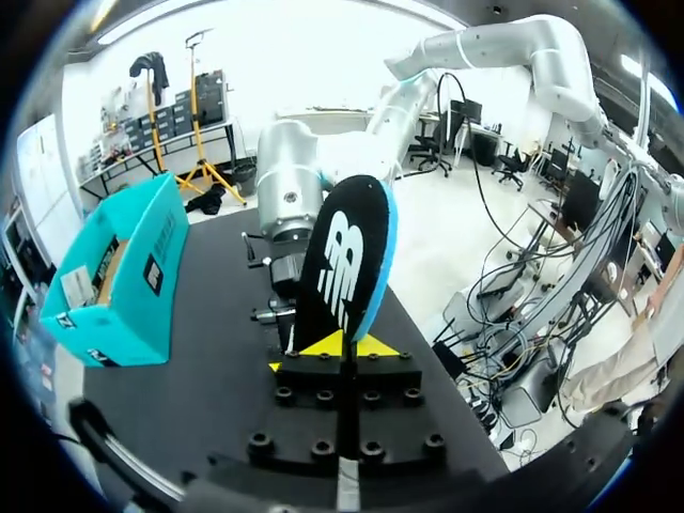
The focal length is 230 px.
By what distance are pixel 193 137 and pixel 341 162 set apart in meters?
2.90

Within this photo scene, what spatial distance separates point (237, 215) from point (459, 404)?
63.2cm

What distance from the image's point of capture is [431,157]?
2.96m

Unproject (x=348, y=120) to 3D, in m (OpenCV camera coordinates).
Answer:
(0.032, -1.820, 2.737)

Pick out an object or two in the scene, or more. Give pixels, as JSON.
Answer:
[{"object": "shoebox", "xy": [119, 268]}]

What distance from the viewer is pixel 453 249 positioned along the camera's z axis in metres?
1.70

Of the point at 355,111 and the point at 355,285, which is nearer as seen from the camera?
the point at 355,285

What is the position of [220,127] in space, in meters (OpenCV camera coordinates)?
(-1.339, -1.323, 1.856)

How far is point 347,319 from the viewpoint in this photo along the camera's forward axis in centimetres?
10.9

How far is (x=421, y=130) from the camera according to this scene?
9.211 feet

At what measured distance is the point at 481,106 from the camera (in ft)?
9.86

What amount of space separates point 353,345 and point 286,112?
266.2cm

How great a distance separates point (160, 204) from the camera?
1.100 feet

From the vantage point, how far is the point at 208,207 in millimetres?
1888

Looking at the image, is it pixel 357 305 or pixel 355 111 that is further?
pixel 355 111

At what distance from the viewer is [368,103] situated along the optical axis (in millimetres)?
2662

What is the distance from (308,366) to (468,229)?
2.24m

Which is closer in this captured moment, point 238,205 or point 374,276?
point 374,276
